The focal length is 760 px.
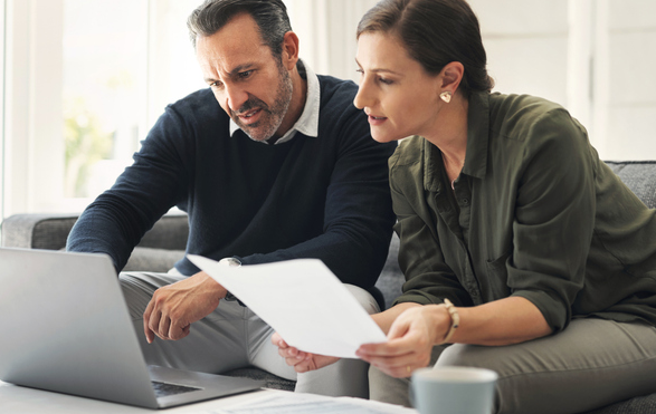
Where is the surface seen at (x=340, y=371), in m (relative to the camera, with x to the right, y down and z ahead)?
(0.02, 0.27, 1.25)

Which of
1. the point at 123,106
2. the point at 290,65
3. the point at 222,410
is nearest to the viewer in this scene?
the point at 222,410

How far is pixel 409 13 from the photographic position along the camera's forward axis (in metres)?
1.27

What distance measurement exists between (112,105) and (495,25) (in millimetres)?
1930

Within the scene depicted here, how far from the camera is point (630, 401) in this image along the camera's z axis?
46.6 inches

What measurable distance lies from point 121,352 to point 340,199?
29.0 inches

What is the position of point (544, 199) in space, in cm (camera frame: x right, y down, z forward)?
(33, -1, 119)

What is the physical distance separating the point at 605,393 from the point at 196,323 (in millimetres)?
786

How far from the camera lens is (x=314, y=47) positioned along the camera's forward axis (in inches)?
132

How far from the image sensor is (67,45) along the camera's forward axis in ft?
9.55

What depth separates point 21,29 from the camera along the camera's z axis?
260 cm

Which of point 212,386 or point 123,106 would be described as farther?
point 123,106

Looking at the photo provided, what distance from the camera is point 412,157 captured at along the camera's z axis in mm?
1429

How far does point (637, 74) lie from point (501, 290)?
2.62 meters

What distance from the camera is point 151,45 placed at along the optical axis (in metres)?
3.10

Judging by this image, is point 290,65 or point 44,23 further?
point 44,23

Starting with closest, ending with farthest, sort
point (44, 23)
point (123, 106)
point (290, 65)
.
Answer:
point (290, 65) < point (44, 23) < point (123, 106)

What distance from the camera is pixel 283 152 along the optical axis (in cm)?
170

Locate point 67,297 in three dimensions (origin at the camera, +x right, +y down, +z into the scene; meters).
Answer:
(-0.31, 0.11, 0.91)

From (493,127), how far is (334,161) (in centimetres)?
44

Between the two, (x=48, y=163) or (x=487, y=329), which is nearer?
(x=487, y=329)

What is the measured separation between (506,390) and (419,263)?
0.34 meters

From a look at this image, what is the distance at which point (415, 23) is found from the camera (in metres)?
1.27
